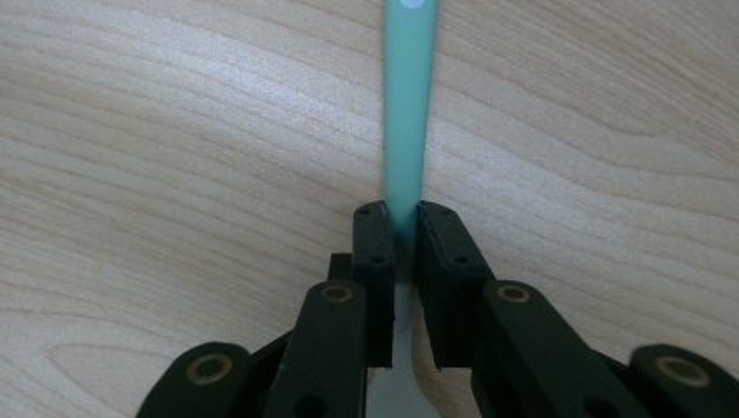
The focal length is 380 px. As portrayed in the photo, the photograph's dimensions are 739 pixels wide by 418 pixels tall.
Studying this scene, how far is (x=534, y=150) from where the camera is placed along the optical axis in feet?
0.364

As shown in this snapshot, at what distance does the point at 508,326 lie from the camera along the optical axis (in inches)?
2.38

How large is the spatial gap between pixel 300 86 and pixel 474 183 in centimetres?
5.8

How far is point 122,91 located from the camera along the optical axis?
0.109m

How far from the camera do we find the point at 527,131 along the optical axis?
0.363ft

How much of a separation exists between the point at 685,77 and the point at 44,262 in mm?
197

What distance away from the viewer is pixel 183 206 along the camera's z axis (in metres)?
0.111

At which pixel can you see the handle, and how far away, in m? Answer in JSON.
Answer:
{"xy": [406, 105], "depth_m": 0.086}

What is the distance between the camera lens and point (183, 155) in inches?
4.34

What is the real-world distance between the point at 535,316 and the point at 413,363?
0.044 metres

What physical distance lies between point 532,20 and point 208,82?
0.314ft

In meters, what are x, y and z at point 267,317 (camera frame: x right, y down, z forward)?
(-0.030, 0.033, 0.114)

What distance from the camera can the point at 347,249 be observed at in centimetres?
11.3

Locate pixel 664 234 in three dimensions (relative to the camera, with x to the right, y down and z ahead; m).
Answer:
(0.089, 0.008, 0.113)

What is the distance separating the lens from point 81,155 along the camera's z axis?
0.361ft
